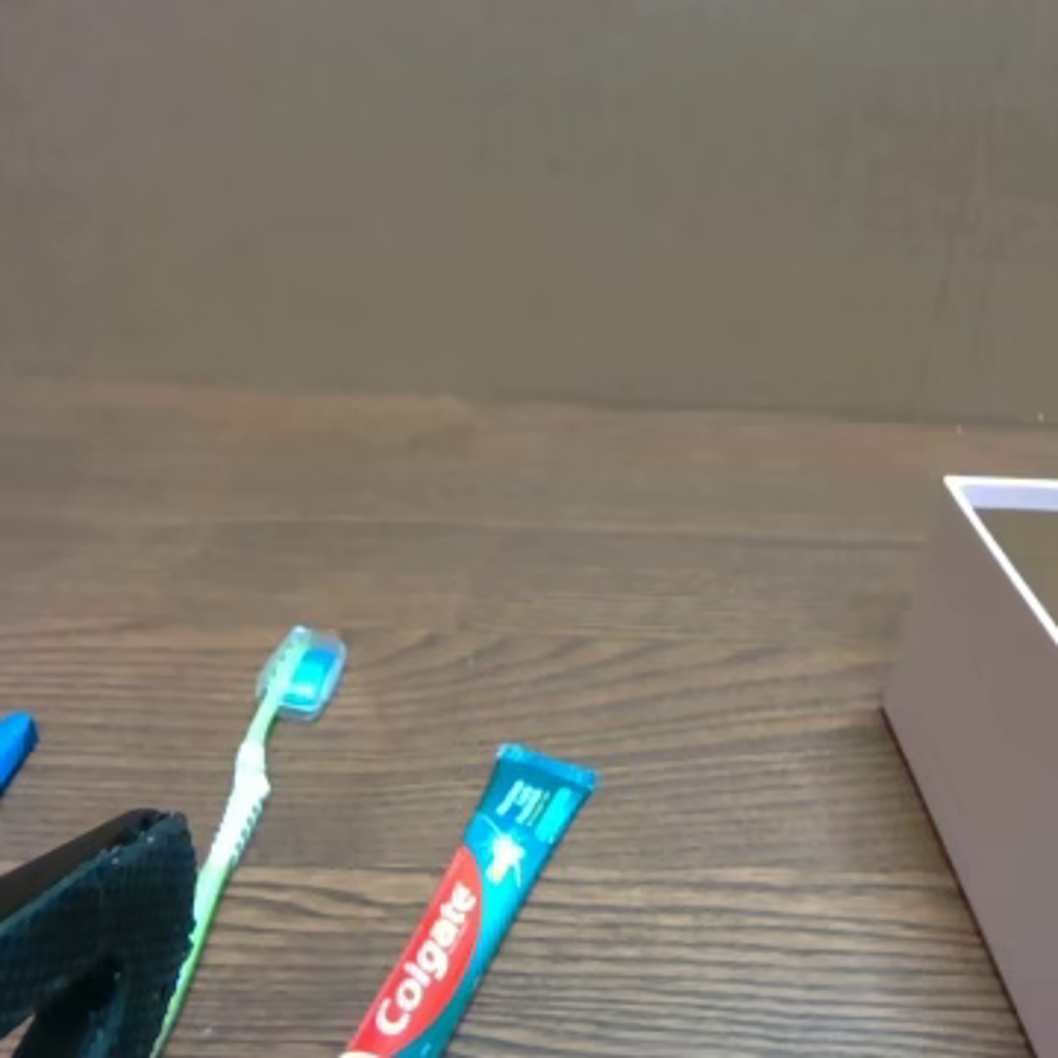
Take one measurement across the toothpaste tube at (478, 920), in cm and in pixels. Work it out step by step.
Actual size: about 2.2 cm
Edge pixels: (433, 897), (504, 933)
Apparent size = sqrt((504 - 433)^2 + (933 - 897)^2) = 80 px
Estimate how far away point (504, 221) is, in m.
0.555
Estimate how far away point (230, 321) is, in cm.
58.0
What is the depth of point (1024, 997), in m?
0.261
